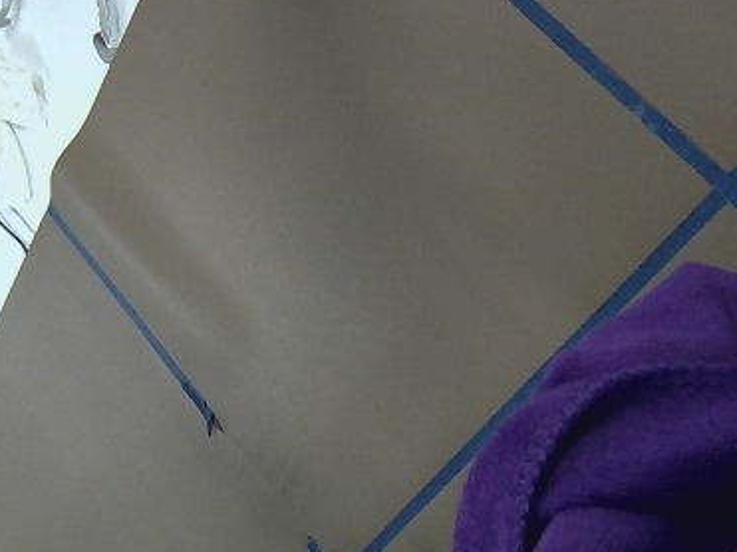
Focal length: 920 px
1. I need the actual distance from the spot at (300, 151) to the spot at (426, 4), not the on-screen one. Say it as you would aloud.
thirteen centimetres
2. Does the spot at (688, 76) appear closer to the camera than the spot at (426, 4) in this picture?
yes
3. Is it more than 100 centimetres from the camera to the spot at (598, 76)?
no
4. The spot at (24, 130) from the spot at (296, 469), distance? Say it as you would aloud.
fifty centimetres
